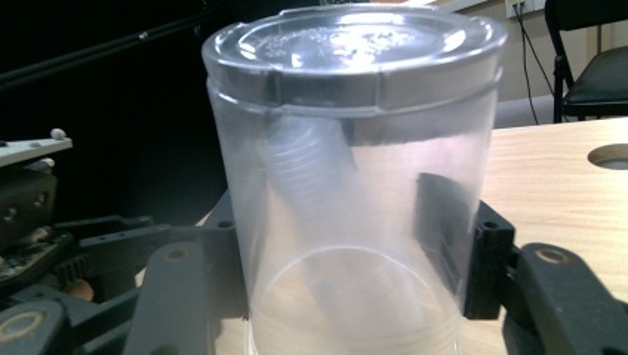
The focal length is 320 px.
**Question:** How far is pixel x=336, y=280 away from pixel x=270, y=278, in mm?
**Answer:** 15 millimetres

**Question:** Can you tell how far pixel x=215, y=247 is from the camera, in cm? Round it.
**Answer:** 7 centimetres

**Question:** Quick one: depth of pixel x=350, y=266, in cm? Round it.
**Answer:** 7 centimetres

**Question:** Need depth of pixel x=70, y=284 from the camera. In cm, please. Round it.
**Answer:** 17 centimetres

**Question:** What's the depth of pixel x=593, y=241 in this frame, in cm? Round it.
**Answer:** 25 centimetres

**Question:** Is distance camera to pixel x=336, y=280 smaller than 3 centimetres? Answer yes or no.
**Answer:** No

